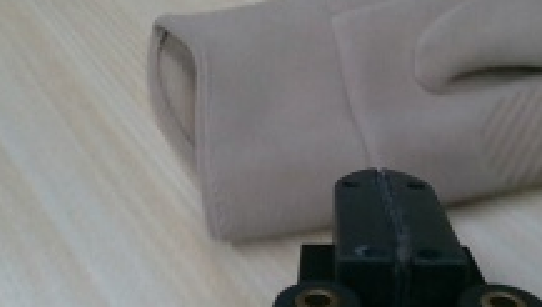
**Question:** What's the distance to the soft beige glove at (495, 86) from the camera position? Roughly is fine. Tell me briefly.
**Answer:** The soft beige glove at (495, 86) has a depth from the camera of 14 centimetres.

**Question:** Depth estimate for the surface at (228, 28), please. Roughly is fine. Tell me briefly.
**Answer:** From the lens, the surface at (228, 28) is about 17 centimetres away.

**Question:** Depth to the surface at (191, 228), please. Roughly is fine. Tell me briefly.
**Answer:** From where the picture was taken, the surface at (191, 228) is about 15 centimetres away.

